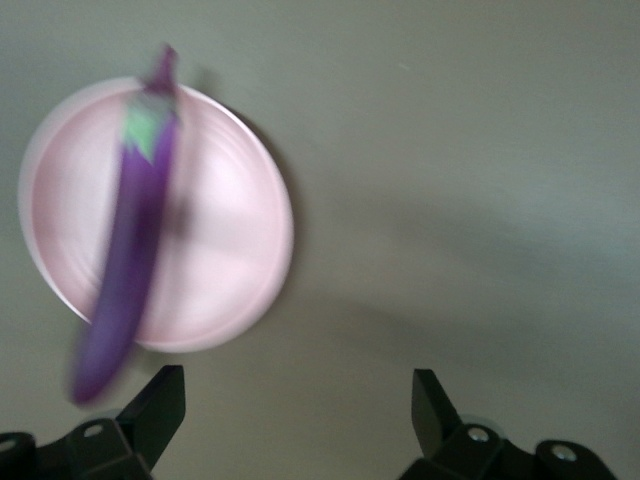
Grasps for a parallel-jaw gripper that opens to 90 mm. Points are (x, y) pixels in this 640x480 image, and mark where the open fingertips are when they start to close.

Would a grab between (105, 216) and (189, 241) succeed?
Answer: Yes

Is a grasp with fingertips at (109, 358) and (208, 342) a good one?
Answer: No

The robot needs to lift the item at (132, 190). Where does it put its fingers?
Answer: [[96, 233], [191, 260]]

